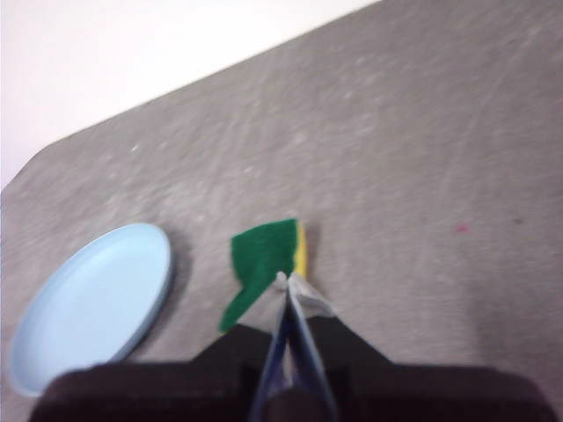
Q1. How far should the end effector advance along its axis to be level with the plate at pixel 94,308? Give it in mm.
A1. In the pointing direction, the distance still to close between the jaws and the plate at pixel 94,308 is 244 mm.

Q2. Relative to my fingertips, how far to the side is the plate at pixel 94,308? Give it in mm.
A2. I need to move sideways to line up with the plate at pixel 94,308, and the move is 206 mm left.

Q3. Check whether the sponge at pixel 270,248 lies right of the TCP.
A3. No

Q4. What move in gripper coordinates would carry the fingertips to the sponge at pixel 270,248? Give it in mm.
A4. In the end effector's own frame, reaching the sponge at pixel 270,248 takes a move of 14 mm left, 76 mm down and 179 mm forward.

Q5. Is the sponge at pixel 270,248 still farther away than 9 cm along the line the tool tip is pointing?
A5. Yes

